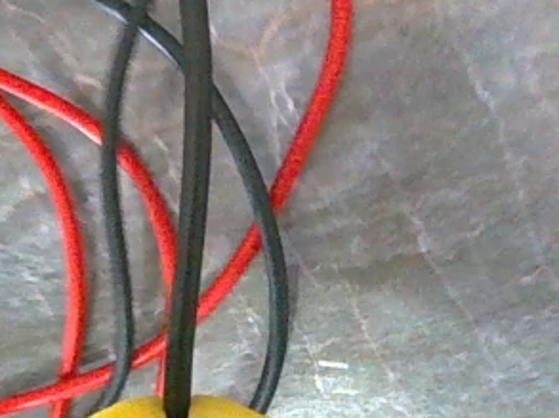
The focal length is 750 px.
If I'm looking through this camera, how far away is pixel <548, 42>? ~12.1 centimeters
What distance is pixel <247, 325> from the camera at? ~13.7 centimeters
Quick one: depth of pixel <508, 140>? ~12.4 centimeters
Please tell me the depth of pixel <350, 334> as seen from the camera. ~13.4 centimeters
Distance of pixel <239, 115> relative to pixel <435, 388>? ~5.7 centimeters
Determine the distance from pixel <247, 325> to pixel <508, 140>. ~5.5 centimeters
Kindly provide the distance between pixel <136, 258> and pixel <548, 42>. ~7.9 centimeters
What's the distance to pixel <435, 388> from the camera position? ~13.2 centimeters
